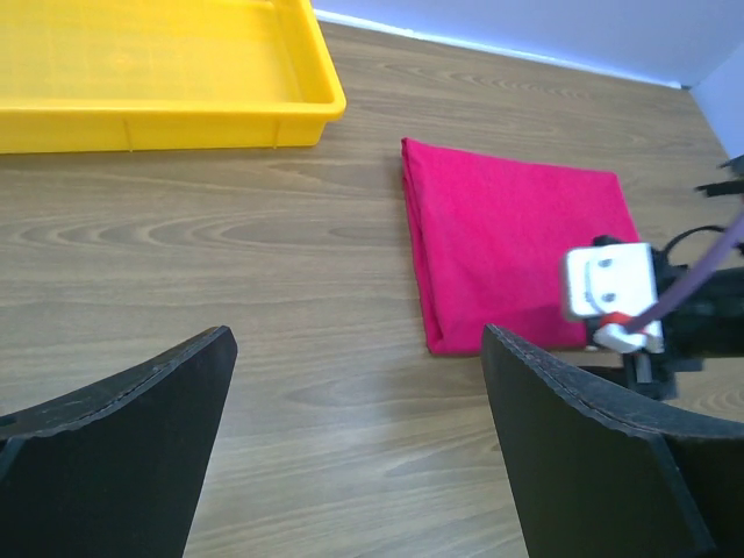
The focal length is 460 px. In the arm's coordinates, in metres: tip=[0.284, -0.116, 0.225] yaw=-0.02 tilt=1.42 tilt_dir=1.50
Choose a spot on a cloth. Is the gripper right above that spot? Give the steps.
Cloth: at (494, 223)
Going straight down, the gripper lands at: (276, 450)
Gap right in the image ≈ 0.202 m
Gap up in the image ≈ 0.235 m
Image right, in the arm's axes = (cos(yaw), sin(yaw)) = (cos(-0.02), sin(-0.02)) = (1.000, -0.020)
Image up, in the arm's axes = (-sin(yaw), cos(yaw)) = (0.020, 1.000)
Move = gap right · image right + gap up · image up = 0.202 · (1.000, -0.020) + 0.235 · (0.020, 1.000) = (0.207, 0.231) m
New position = tip + move = (0.284, -0.116) + (0.207, 0.231) = (0.491, 0.115) m
Length of the move = √(0.207² + 0.231²) = 0.310 m
Lined up (within 0.02 m)? 0.310 ≥ 0.02, so no
